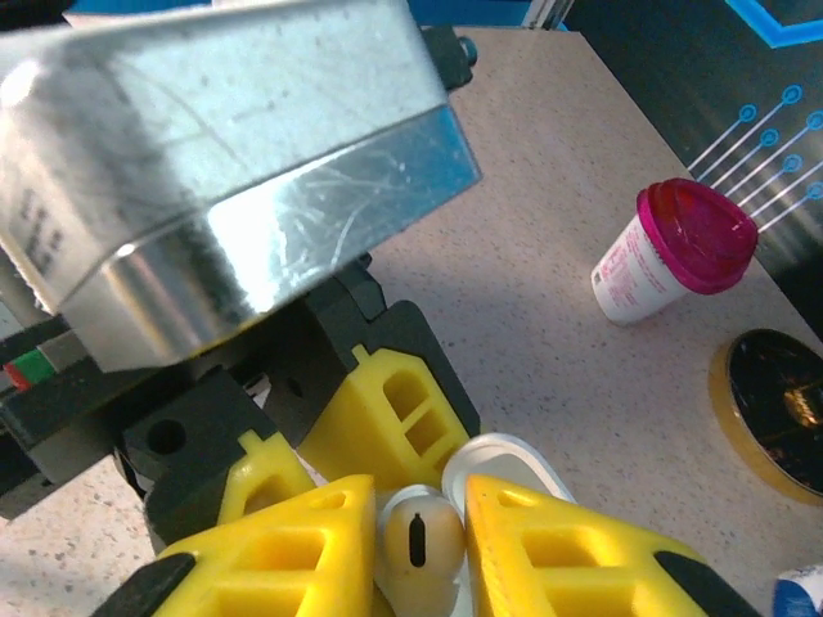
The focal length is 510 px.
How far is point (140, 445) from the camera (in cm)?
8.3
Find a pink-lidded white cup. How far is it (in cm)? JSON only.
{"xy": [670, 252], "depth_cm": 36.2}
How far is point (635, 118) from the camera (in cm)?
63.2
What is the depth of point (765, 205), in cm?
54.4
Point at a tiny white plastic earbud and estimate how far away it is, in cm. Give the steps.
Position in the image: (417, 546)
Edges: (379, 555), (463, 555)
Size in the image = 463 - 379 = 84 px
Physical size ≈ 1.5 cm
Distance = focal length · physical size / size in the image = 510 · 1.5 / 84 = 9.1 cm
